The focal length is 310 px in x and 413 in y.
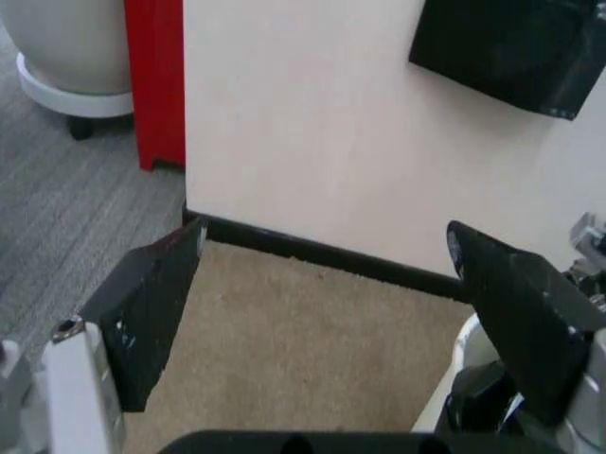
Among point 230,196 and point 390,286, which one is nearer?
point 230,196

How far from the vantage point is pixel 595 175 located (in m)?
0.62

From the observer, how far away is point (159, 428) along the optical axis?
48.7cm

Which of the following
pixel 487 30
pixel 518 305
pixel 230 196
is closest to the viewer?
pixel 518 305

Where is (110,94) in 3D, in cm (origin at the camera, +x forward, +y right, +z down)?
(83.0, -51.7, -27.3)

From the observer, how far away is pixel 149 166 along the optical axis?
0.83 m

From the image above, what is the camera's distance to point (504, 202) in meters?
0.67

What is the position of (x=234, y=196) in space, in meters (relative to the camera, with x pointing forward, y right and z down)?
(0.699, -0.149, -0.054)

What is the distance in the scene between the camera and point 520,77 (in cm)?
49.8

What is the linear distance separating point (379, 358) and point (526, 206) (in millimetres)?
412

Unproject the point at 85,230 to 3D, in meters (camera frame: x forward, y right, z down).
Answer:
(0.669, -0.471, 0.005)

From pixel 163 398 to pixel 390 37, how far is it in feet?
1.97

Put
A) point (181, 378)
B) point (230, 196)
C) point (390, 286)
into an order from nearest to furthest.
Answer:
point (181, 378) → point (230, 196) → point (390, 286)

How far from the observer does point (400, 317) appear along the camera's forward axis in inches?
29.42

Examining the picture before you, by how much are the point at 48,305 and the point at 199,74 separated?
1.364ft

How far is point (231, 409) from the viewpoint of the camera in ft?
1.77

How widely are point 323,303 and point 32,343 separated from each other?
1.787ft

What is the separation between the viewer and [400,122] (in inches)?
23.40

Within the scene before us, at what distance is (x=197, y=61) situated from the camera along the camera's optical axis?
55.2 cm

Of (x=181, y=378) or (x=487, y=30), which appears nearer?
(x=487, y=30)

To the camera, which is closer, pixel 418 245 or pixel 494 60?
pixel 494 60

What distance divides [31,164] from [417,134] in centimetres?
89.5

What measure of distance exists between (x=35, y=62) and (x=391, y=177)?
889 millimetres
